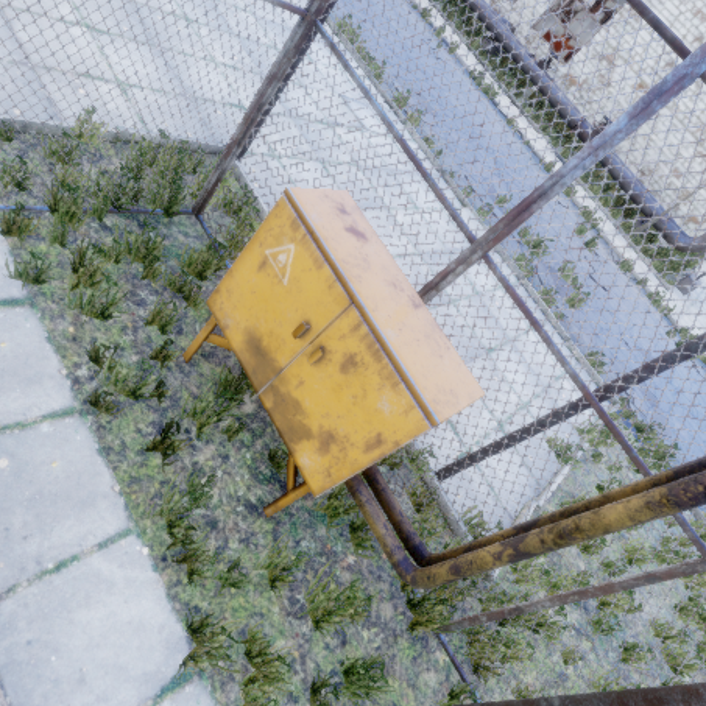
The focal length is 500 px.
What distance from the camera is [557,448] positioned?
7.64 meters

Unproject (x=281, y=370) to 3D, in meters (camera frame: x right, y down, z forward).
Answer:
(-0.53, 0.12, 3.61)

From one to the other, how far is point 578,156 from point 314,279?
5.89 feet

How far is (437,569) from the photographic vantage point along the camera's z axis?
3307 mm

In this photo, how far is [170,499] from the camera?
3651 millimetres

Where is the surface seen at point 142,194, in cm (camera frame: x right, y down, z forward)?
(-211, -160, 486)

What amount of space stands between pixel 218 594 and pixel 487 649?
2479 mm

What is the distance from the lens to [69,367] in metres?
3.83

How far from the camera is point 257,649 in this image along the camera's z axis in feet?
11.9

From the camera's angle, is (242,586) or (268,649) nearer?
(268,649)

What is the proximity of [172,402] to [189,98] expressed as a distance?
4.74m

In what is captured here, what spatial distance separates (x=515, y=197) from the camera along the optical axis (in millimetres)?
13775

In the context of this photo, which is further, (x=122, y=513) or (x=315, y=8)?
(x=315, y=8)

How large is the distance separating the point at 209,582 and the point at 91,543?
2.89 ft

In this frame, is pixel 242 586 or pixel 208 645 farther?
pixel 242 586

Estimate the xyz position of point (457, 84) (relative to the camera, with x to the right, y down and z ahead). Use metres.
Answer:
(3.52, -9.15, 16.83)

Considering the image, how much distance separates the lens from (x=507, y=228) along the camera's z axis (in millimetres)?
3443

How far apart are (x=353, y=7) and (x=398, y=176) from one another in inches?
320

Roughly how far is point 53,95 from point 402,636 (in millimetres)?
6456

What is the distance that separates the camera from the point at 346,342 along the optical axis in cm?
316

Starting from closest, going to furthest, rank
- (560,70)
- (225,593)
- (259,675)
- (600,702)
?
(600,702) → (259,675) → (225,593) → (560,70)

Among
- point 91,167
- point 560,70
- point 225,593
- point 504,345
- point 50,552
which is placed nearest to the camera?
point 50,552

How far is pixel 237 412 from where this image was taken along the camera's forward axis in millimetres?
4576
